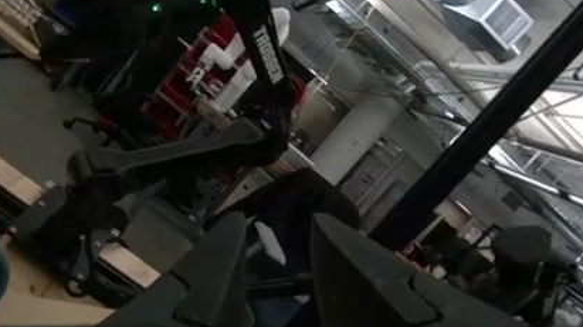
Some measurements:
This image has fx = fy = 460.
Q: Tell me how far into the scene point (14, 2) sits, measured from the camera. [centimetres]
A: about 182.2 cm
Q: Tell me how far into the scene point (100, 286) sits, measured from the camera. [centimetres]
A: about 62.1 cm
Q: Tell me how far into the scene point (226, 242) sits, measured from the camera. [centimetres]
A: about 8.6 cm
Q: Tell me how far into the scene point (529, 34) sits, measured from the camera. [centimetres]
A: about 402.2 cm
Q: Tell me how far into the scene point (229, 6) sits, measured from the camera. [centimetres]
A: about 56.1 cm
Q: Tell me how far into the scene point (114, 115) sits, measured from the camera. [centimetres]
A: about 380.2 cm
